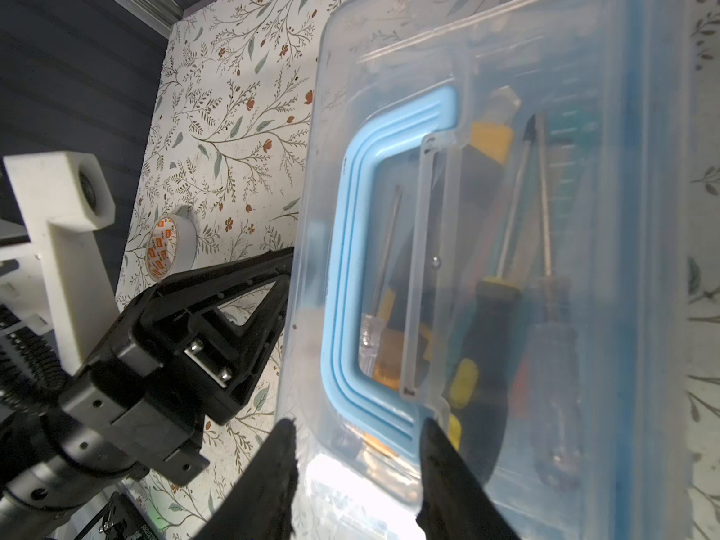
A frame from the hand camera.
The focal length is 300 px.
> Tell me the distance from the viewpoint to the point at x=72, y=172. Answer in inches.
4.8
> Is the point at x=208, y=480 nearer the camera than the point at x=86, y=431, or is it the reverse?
point at x=86, y=431
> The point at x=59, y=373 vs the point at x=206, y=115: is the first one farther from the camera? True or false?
false
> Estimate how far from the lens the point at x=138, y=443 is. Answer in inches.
4.9
